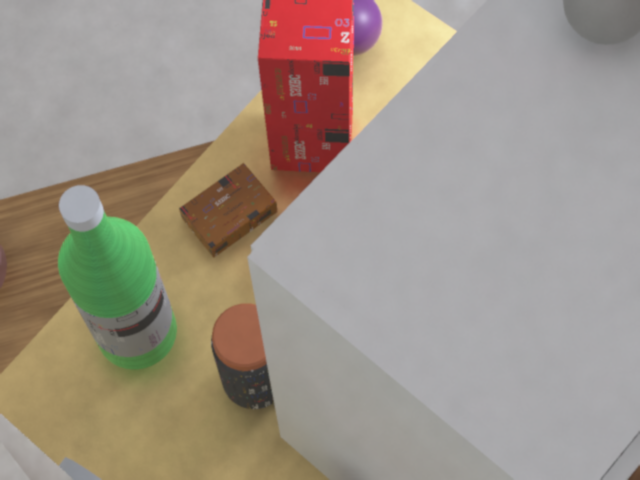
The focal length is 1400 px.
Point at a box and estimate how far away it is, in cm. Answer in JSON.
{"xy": [228, 210], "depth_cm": 133.0}
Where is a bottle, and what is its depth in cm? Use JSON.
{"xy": [114, 283], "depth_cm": 111.5}
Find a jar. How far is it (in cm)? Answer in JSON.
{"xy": [242, 357], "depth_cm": 116.4}
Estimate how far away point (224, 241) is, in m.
1.325
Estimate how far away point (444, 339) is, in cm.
83.1
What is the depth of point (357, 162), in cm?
87.5
